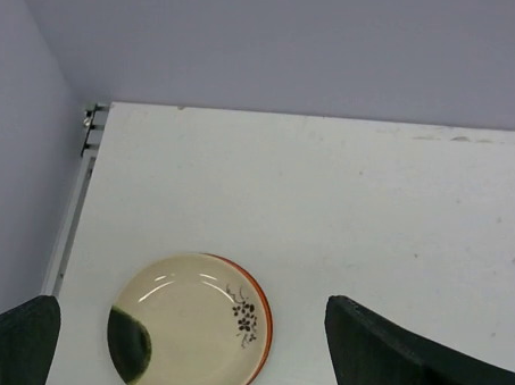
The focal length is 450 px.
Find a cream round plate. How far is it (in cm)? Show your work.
Pixel: (190, 324)
Edge pixels: (108, 332), (271, 332)
Span in the image = 271 - 108 = 163 px
Real span: about 15.5 cm
Distance = focal length * real span / span in the image = 450 * 15.5 / 163 = 42.8 cm
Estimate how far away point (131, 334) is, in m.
0.431
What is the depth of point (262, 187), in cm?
49.6
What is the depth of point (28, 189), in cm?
47.7
